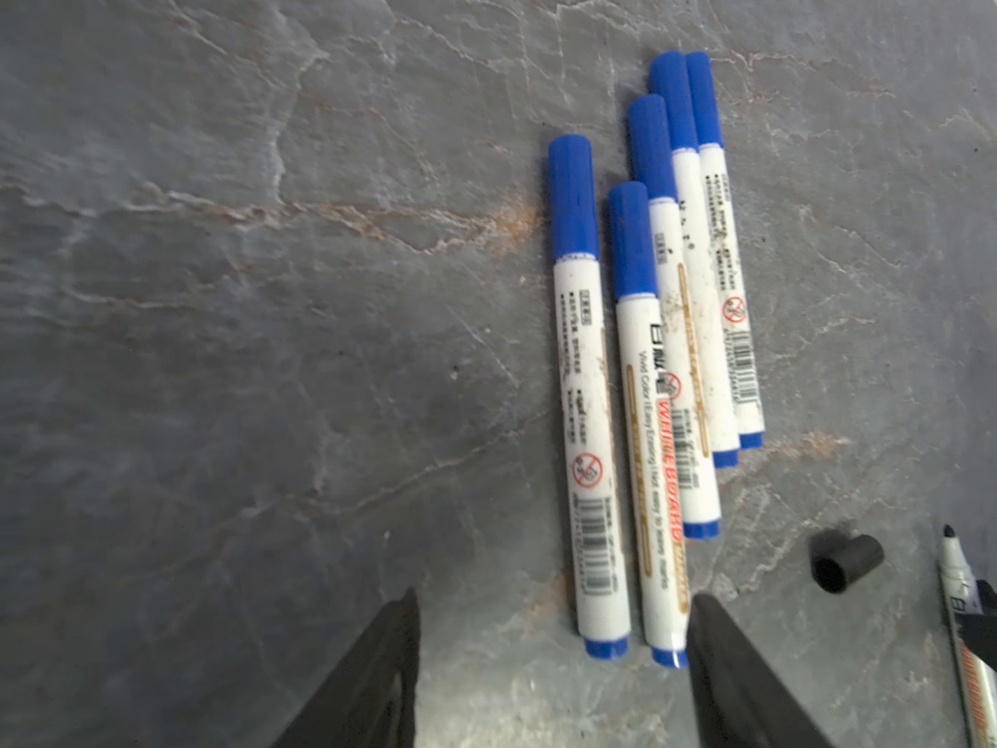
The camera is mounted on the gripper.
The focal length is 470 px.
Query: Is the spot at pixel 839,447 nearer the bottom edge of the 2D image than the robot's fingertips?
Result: No.
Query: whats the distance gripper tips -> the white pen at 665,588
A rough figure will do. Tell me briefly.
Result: Distance is 59 mm.
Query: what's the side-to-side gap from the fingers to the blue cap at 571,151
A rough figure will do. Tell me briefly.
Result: About 11 mm right, I think.
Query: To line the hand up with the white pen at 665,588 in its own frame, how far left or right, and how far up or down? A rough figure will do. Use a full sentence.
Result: It's 37 mm right and 30 mm down in the gripper's frame.
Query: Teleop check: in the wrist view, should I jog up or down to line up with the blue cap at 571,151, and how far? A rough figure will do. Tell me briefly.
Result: 76 mm up.
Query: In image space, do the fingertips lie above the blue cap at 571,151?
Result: No.
